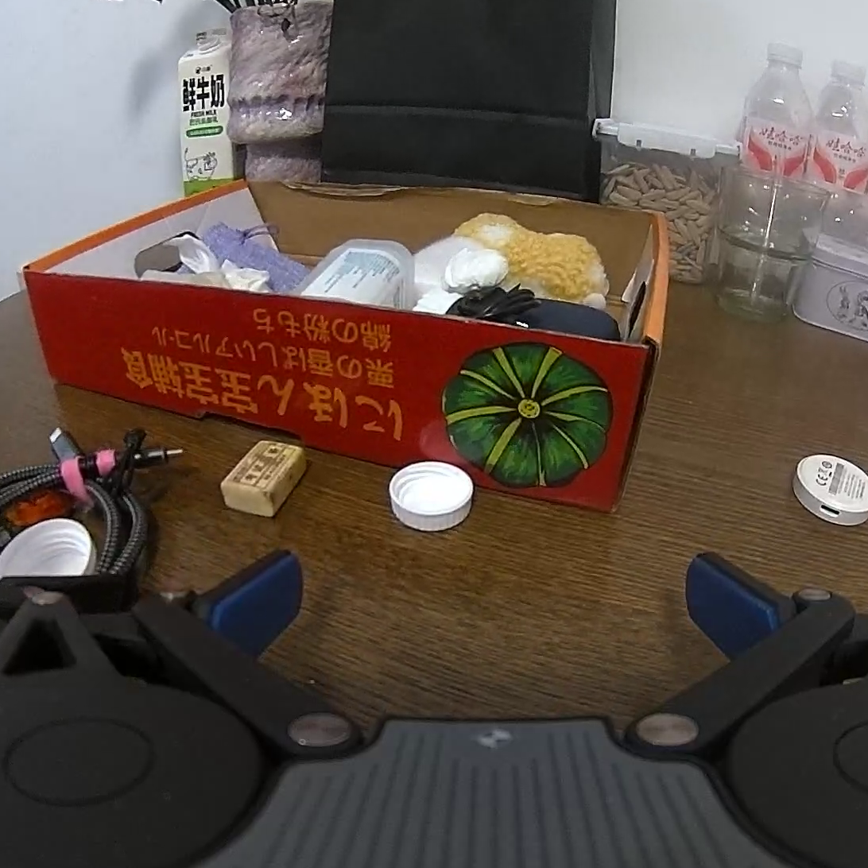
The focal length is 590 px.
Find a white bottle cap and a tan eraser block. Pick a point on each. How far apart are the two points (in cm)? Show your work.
White bottle cap: pixel (431, 497), depth ≈ 21.2 cm
Tan eraser block: pixel (263, 479), depth ≈ 20.8 cm
Offset in the image plane ≈ 6.4 cm
Depth offset = 21.2 - 20.8 = 0.4 cm
Straight-line distance = sqrt(offset in the image plane^2 + depth offset^2) = sqrt(6.4^2 + 0.4^2) = 6.4 cm
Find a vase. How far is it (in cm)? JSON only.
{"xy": [277, 41], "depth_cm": 46.5}
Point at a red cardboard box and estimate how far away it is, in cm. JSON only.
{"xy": [541, 414], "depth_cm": 20.4}
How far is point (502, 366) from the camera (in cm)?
19.8
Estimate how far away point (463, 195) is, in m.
0.40
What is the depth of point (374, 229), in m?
0.43
